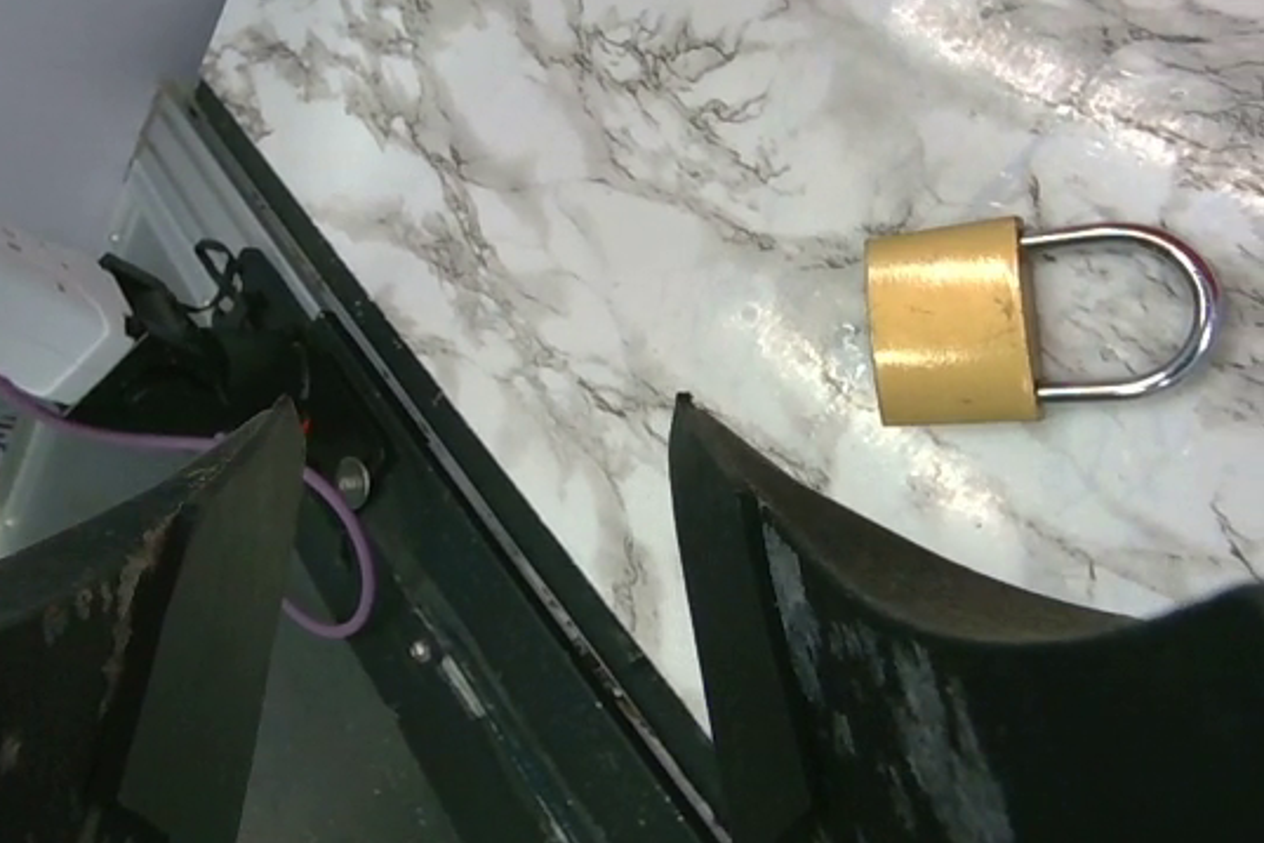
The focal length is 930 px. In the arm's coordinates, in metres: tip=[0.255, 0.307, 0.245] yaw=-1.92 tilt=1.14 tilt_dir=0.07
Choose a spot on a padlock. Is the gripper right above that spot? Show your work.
Padlock: pixel (947, 290)
Going straight down, the gripper lands at: (933, 413)
Error right in the picture ≈ 0.009 m
Error up in the picture ≈ 0.040 m
Picture right, in the arm's axes = (cos(yaw), sin(yaw)) = (cos(-1.92), sin(-1.92)) = (-0.342, -0.940)
Picture up, in the arm's axes = (-sin(yaw), cos(yaw)) = (0.940, -0.342)
Move = error right × picture right + error up × picture up = 0.009 × (-0.342, -0.940) + 0.040 × (0.940, -0.342) = (0.035, -0.022) m
New position = tip + move = (0.255, 0.307) + (0.035, -0.022) = (0.290, 0.285) m
Length of the move = √(0.035² + (-0.022)²) = 0.041 m
Lined up (within 0.02 m)? 0.041 ≥ 0.02, so no
